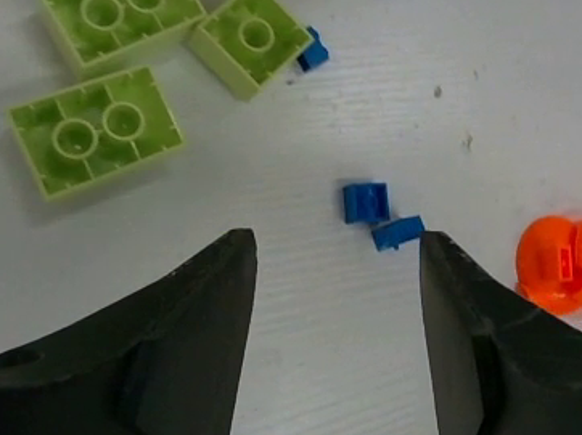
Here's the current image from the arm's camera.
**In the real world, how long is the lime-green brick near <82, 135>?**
Approximately 1.8 inches.

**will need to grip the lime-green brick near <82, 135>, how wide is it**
Approximately 1.2 inches.

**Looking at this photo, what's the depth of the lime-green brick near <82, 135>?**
Approximately 8.0 inches.

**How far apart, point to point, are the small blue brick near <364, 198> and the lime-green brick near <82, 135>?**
Approximately 4.2 inches.

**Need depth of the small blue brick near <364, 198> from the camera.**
Approximately 10.1 inches.

